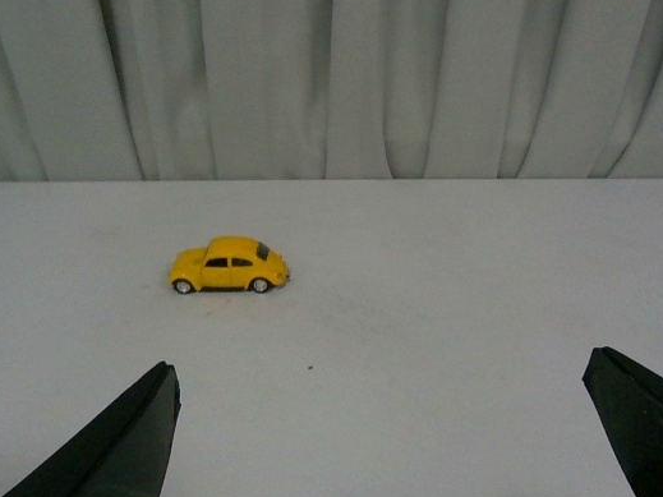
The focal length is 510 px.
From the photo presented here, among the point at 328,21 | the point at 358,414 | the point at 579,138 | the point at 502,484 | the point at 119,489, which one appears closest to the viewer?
the point at 119,489

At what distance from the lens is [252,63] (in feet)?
1.98

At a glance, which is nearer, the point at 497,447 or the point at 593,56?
the point at 497,447

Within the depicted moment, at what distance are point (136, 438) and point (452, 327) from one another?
450 mm

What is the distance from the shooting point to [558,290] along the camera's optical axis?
1.829 feet

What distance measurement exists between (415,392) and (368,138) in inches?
13.78

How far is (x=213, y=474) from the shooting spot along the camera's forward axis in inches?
14.25

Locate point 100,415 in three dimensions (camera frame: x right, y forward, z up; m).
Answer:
(-0.037, 0.080, -0.027)

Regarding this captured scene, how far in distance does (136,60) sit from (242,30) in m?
0.14

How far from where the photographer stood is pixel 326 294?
54.2 centimetres

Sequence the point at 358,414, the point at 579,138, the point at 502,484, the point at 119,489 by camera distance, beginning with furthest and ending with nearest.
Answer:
the point at 579,138
the point at 358,414
the point at 502,484
the point at 119,489

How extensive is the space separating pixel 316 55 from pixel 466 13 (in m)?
0.18

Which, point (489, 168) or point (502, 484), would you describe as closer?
point (502, 484)

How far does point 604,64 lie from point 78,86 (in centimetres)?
63.5

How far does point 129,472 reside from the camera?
0.261ft

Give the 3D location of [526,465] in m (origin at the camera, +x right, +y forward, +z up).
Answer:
(0.143, 0.371, -0.159)

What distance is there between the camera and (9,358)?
0.46 metres

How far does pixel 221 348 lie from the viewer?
0.47 meters

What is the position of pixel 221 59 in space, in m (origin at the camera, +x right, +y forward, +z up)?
(-0.130, 0.597, 0.223)

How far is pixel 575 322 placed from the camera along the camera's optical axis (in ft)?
1.67

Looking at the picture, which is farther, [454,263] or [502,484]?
[454,263]

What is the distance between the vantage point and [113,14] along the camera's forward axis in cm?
57.8

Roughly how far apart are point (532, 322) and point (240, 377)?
290 millimetres
